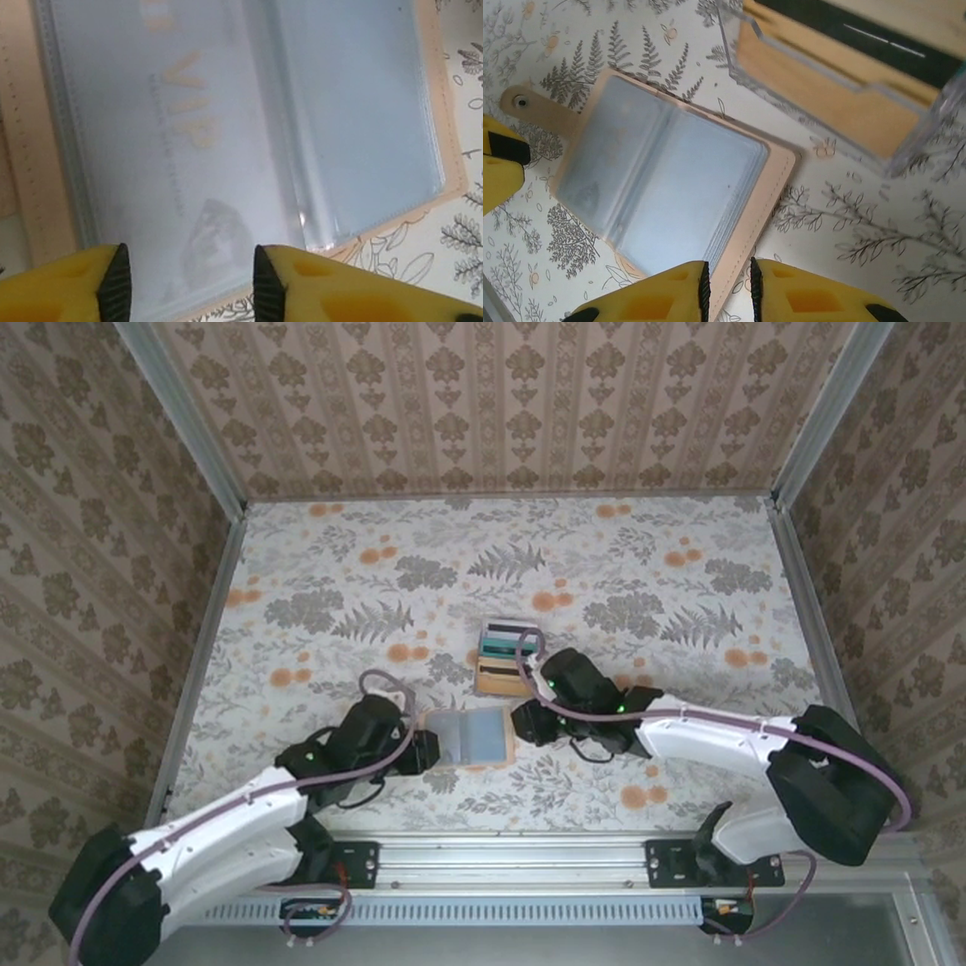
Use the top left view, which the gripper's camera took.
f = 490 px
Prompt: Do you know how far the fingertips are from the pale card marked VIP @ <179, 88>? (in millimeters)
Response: 52 millimetres

